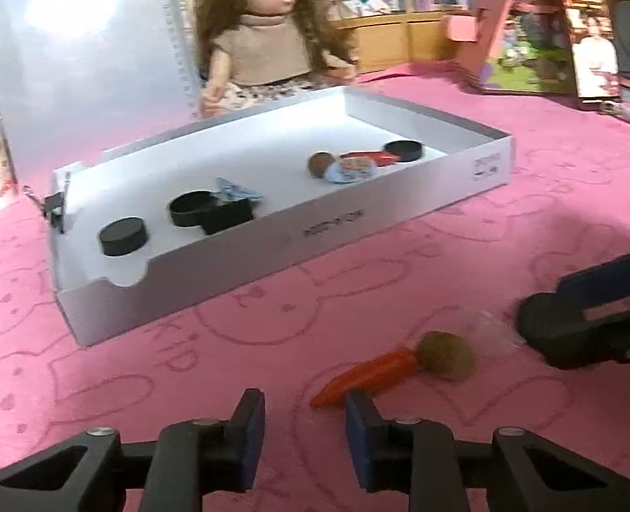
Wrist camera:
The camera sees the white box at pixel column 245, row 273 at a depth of 24.5 centimetres.
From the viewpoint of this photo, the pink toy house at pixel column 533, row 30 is 50.9 centimetres away.
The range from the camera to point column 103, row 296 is 21.0 centimetres.
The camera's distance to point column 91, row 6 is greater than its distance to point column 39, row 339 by 20.5 centimetres.
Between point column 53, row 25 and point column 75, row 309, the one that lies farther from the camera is point column 53, row 25.
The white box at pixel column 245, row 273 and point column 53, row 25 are 40.1 centimetres apart.
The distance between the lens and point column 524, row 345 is 19.1 centimetres.
